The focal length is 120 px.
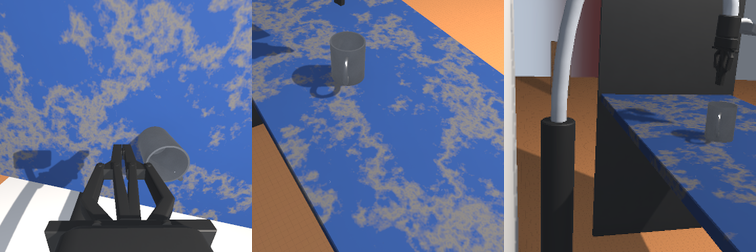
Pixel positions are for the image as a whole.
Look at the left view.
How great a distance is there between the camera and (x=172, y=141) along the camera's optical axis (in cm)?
21.8

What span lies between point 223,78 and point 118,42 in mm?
215

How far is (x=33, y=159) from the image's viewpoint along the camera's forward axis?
0.30 meters

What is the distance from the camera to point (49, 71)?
0.765ft

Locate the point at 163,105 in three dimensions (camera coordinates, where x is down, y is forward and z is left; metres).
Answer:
(-0.044, 0.269, -0.079)

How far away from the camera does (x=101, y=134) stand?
28.4cm

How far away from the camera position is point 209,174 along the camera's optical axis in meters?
0.34

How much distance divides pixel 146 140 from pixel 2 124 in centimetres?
32.8

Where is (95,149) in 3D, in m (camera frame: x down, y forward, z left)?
(0.059, 0.297, 0.078)

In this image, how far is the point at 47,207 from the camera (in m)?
0.55

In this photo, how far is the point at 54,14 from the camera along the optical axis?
0.672 feet

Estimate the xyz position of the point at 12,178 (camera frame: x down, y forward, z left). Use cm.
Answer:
(28.6, 61.6, 61.5)

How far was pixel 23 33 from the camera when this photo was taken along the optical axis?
210mm

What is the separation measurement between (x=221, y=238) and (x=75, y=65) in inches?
42.16

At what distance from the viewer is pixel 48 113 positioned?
0.26 meters
